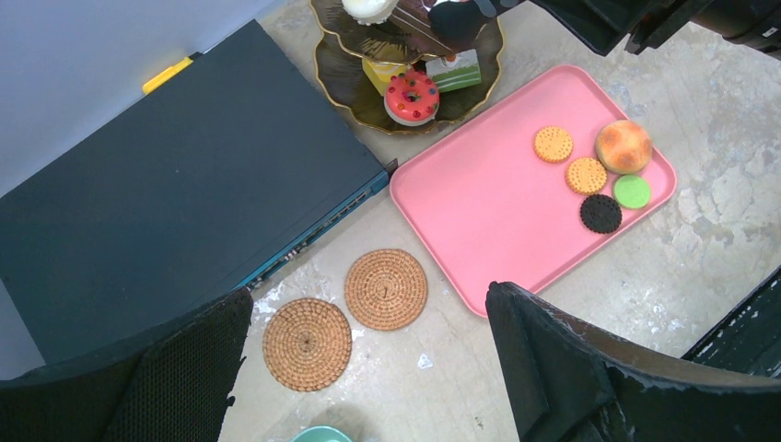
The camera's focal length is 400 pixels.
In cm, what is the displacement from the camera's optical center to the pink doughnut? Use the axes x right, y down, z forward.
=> 1.8, -16.1, 48.0
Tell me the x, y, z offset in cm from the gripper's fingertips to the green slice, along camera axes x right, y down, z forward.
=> 29.4, -7.0, 33.2
